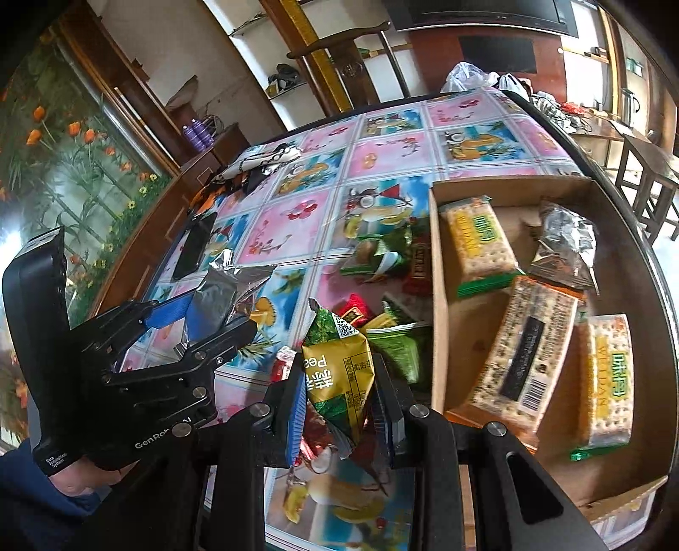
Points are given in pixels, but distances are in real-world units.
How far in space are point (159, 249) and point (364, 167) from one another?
118.8 cm

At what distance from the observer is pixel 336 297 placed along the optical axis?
0.844 ft

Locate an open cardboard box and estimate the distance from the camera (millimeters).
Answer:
(441,322), 176 millimeters

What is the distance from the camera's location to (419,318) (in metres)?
0.212

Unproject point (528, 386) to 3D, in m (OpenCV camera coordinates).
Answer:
(0.124, 0.060, 0.125)

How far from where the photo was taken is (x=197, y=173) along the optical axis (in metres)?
1.285

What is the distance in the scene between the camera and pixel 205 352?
131mm

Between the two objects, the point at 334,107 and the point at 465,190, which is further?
the point at 334,107

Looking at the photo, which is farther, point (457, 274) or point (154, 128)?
point (154, 128)

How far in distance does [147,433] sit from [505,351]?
0.682 feet

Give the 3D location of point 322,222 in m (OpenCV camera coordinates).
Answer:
(-0.016, -0.092, 0.332)

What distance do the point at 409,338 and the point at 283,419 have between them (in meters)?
0.121

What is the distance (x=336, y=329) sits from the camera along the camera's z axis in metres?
0.112

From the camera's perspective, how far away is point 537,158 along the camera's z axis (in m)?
0.243

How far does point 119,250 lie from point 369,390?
133.9cm

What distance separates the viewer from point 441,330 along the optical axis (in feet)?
0.567

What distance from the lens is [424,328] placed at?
178 mm

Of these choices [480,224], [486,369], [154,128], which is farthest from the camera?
[154,128]
